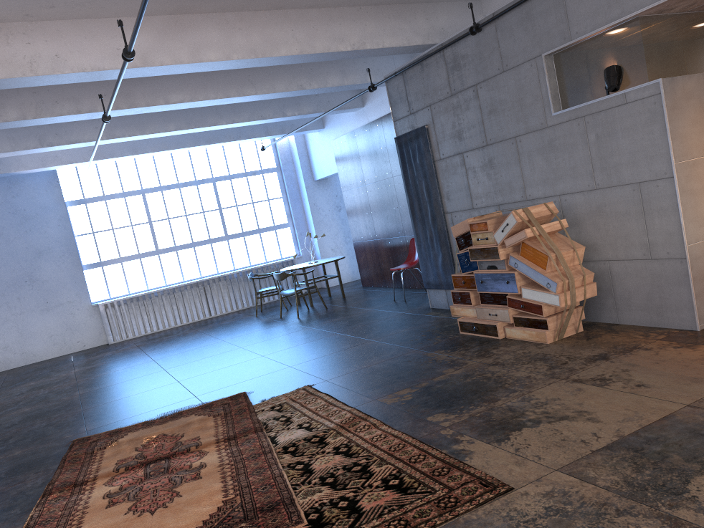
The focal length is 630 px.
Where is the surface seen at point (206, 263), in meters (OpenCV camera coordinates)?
(-3.23, -0.01, 14.33)

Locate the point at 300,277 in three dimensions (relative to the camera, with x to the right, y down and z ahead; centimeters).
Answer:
(-119, 32, 1486)

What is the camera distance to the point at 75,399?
324 inches

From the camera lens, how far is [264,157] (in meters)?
14.9

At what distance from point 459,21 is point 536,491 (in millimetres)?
6658

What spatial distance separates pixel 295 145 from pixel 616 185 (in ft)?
32.5

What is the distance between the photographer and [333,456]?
13.9 ft

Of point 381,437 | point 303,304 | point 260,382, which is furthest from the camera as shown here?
point 303,304

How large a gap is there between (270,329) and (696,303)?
683 centimetres

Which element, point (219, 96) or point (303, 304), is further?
point (303, 304)

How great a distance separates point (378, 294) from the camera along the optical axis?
11.9 m

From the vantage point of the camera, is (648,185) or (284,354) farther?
(284,354)

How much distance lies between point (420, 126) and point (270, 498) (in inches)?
230

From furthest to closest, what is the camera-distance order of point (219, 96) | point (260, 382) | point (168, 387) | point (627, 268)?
1. point (219, 96)
2. point (168, 387)
3. point (260, 382)
4. point (627, 268)

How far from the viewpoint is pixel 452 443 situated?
406cm

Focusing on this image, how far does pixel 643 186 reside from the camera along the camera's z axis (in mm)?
5475

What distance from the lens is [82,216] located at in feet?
43.7

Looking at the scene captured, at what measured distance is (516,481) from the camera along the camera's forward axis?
11.0ft

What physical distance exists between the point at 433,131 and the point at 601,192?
2.83m

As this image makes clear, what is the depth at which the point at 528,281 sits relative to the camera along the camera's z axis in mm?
6222

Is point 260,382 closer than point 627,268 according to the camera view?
No

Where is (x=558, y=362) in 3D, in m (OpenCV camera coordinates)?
(1.75, 0.83, 5.28)

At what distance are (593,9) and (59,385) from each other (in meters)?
8.57
